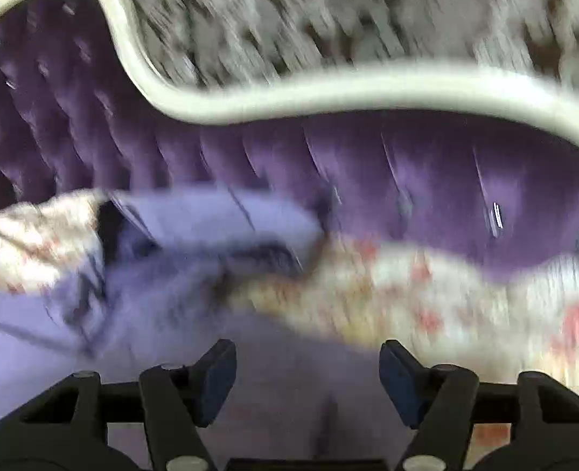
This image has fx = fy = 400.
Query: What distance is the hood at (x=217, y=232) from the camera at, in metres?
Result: Approx. 0.39 metres.
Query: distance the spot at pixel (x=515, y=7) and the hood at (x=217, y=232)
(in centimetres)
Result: Approx. 39 centimetres.
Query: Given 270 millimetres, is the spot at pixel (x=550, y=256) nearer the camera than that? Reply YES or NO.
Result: NO.
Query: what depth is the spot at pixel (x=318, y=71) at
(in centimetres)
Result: Approx. 48 centimetres.
